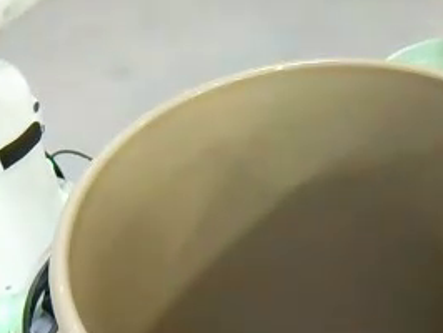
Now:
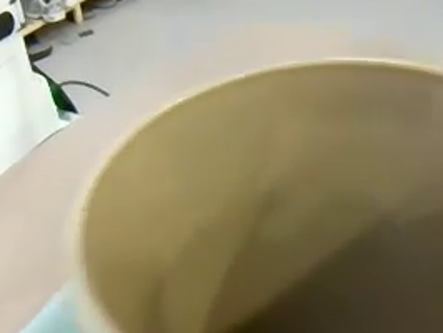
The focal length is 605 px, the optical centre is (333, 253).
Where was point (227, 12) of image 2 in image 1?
out of view
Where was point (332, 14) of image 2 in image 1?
out of view
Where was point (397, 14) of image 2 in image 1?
out of view
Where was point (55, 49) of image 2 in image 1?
out of view
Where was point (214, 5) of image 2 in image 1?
out of view
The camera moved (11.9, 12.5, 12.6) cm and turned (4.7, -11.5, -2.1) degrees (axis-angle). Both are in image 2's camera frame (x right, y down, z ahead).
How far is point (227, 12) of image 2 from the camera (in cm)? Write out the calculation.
Same point in image 1: out of view, so can't triangulate
Estimated depth ≈ 273.5 cm
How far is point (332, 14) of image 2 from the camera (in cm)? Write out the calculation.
Same point in image 1: out of view, so can't triangulate
Estimated depth ≈ 271.1 cm
